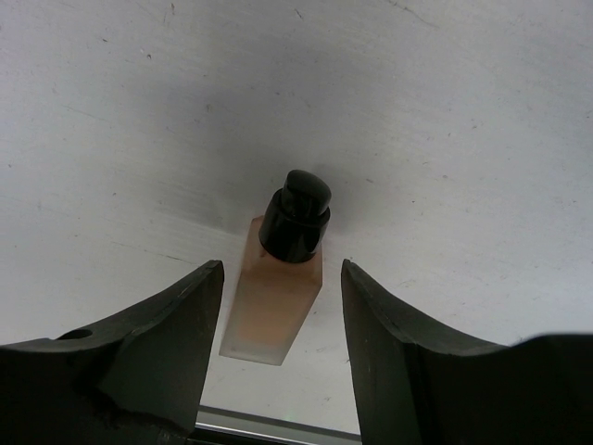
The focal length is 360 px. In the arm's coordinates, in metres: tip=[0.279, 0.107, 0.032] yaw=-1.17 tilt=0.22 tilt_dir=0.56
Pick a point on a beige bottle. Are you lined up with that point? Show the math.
Beige bottle: at (278, 297)
Where the gripper would land: (281, 268)
Error right in the picture ≈ 0.000 m
Error up in the picture ≈ -0.003 m
Picture right, in the arm's axes = (cos(yaw), sin(yaw)) = (cos(-1.17), sin(-1.17)) = (0.390, -0.921)
Picture up, in the arm's axes = (-sin(yaw), cos(yaw)) = (0.921, 0.390)
Move = error right × picture right + error up × picture up = 0.000 × (0.390, -0.921) + (-0.003) × (0.921, 0.390) = (-0.003, -0.001) m
New position = tip + move = (0.279, 0.107) + (-0.003, -0.001) = (0.276, 0.106) m
Distance to move = √((-0.003)² + (-0.001)²) = 0.003 m
Lined up (within 0.02 m)? 0.003 < 0.02, so yes
